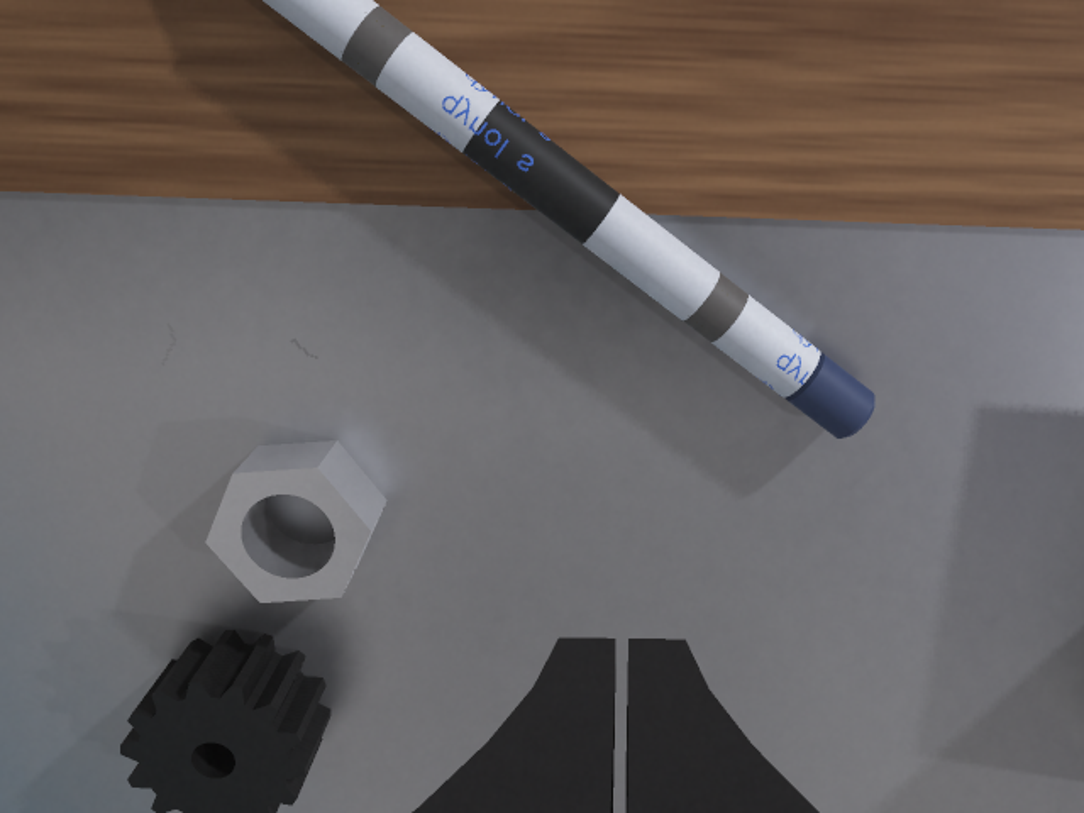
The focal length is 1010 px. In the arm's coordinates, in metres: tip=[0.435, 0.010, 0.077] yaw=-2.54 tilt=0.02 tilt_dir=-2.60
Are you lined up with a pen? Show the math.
Pen: at (583, 205)
Where the gripper would land: (618, 372)
Gap right in the picture ≈ -0.006 m
Gap up in the picture ≈ 0.032 m
Picture right, in the arm's axes = (cos(yaw), sin(yaw)) = (cos(-2.54), sin(-2.54)) = (-0.824, -0.566)
Picture up, in the arm's axes = (-sin(yaw), cos(yaw)) = (0.566, -0.824)
Move = gap right * picture right + gap up * picture up = -0.006 * (-0.824, -0.566) + 0.032 * (0.566, -0.824) = (0.023, -0.023) m
Target = tip + move = (0.435, 0.010) + (0.023, -0.023) = (0.458, -0.013) m
Length of the move = sqrt(0.023^2 + (-0.023)^2) = 0.033 m
Lined up (within 0.02 m)? 0.033 >= 0.02, so no
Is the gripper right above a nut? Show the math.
Nut: at (280, 554)
Where the gripper would land: (618, 372)
Gap right in the picture ≈ -0.063 m
Gap up in the picture ≈ -0.033 m
Picture right, in the arm's axes = (cos(yaw), sin(yaw)) = (cos(-2.54), sin(-2.54)) = (-0.824, -0.566)
Picture up, in the arm's axes = (-sin(yaw), cos(yaw)) = (0.566, -0.824)
Move = gap right * picture right + gap up * picture up = -0.063 * (-0.824, -0.566) + (-0.033) * (0.566, -0.824) = (0.033, 0.063) m
Target = tip + move = (0.435, 0.010) + (0.033, 0.063) = (0.468, 0.073) m
Length of the move = sqrt(0.033^2 + 0.063^2) = 0.071 m
Lined up (within 0.02 m)? 0.071 >= 0.02, so no
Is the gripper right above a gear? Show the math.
Gear: at (234, 713)
Where the gripper would land: (618, 372)
Gap right in the picture ≈ -0.070 m
Gap up in the picture ≈ -0.061 m
Picture right, in the arm's axes = (cos(yaw), sin(yaw)) = (cos(-2.54), sin(-2.54)) = (-0.824, -0.566)
Picture up, in the arm's axes = (-sin(yaw), cos(yaw)) = (0.566, -0.824)
Move = gap right * picture right + gap up * picture up = -0.070 * (-0.824, -0.566) + (-0.061) * (0.566, -0.824) = (0.023, 0.090) m
Target = tip + move = (0.435, 0.010) + (0.023, 0.090) = (0.458, 0.100) m
Length of the move = sqrt(0.023^2 + 0.090^2) = 0.093 m
Lined up (within 0.02 m)? 0.093 >= 0.02, so no
